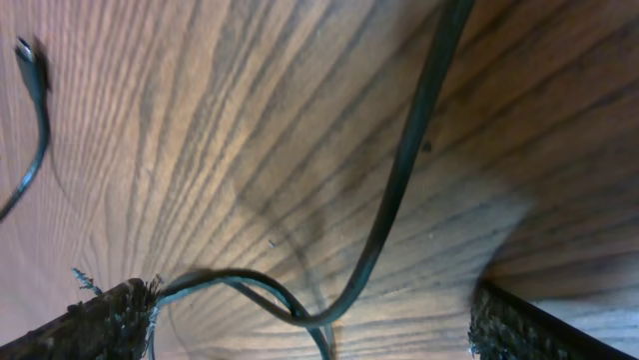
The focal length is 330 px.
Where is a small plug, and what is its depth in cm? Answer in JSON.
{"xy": [32, 61], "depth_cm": 15.3}
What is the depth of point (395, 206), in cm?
9.6
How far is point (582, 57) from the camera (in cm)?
5.9
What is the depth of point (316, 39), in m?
0.08
